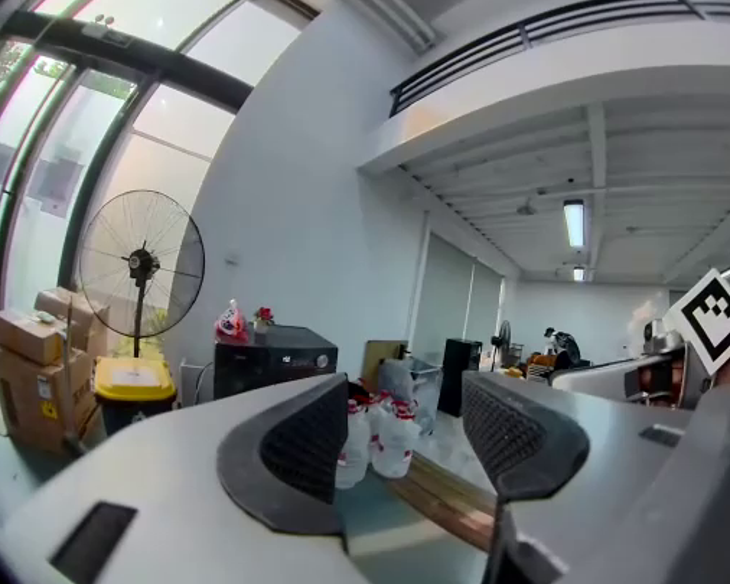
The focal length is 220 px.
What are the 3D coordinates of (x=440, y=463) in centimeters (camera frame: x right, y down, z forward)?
(62.6, 160.6, 166.0)

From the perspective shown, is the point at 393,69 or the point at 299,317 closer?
the point at 299,317

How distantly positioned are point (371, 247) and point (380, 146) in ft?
3.25

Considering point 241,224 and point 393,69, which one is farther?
point 393,69

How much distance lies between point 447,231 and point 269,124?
2687 millimetres

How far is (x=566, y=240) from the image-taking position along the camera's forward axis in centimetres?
248.8

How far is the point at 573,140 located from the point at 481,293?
349.3cm

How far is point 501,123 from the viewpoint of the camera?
0.96 meters

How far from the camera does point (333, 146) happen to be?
5.922 feet

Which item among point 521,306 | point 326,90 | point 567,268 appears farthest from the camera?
point 521,306

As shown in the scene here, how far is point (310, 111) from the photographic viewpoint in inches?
63.62

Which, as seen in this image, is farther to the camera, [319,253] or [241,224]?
[319,253]

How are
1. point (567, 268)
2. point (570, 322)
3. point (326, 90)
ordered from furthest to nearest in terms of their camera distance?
point (570, 322), point (567, 268), point (326, 90)

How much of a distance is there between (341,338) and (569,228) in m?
2.72

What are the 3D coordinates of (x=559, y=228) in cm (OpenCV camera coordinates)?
(276.1, -88.2, 227.8)

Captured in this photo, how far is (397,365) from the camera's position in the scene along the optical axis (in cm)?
214.1

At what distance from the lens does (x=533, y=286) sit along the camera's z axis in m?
4.56

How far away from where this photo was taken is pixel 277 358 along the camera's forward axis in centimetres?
97.6

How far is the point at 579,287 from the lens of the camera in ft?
12.14

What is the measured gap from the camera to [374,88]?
194.4 cm

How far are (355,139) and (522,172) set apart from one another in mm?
1738

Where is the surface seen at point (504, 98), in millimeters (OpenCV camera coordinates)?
(752, -1107, 792)

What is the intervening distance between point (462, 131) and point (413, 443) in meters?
2.18
